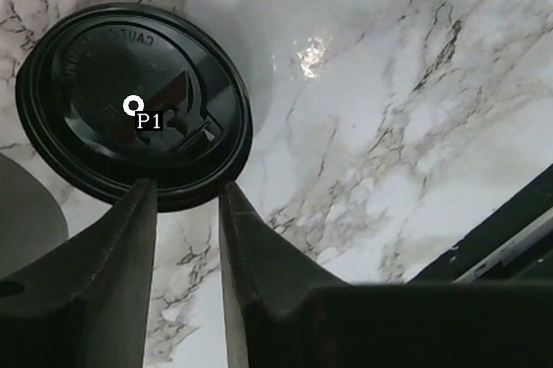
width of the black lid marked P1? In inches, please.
3.7

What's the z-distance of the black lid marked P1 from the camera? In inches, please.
8.3

